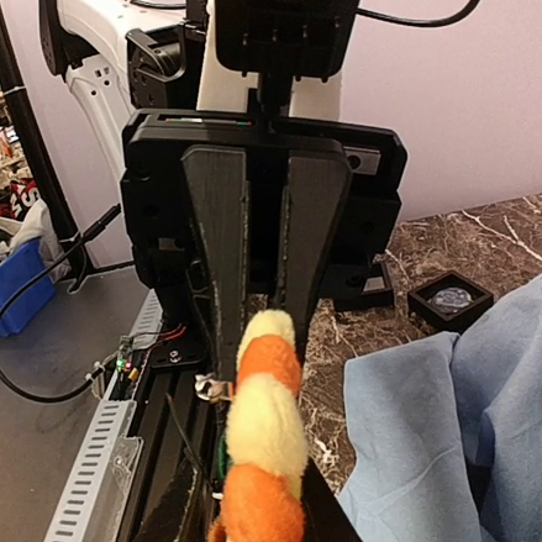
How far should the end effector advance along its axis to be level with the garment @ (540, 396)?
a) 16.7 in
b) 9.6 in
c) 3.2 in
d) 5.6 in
c
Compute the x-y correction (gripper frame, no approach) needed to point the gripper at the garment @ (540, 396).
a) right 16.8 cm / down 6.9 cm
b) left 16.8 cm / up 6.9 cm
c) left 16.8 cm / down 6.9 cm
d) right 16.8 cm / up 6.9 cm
a
